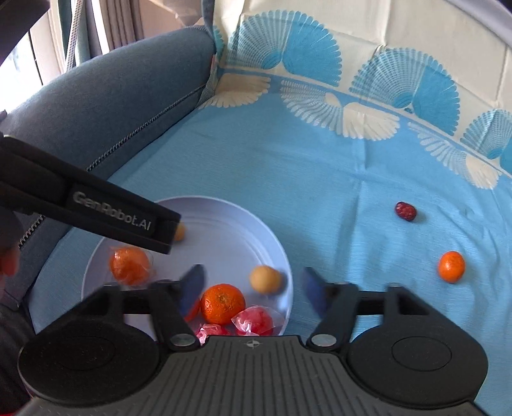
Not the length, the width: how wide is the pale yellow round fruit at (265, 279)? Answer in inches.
I'd put it at 1.1 in.
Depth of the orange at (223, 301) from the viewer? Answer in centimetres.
Around 17.8 cm.
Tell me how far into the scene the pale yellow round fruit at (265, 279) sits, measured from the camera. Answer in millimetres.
Looks like 196 mm.
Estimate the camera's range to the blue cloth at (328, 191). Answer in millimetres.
300 mm.
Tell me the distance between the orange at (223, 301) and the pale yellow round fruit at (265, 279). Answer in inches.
Approximately 1.6 in.
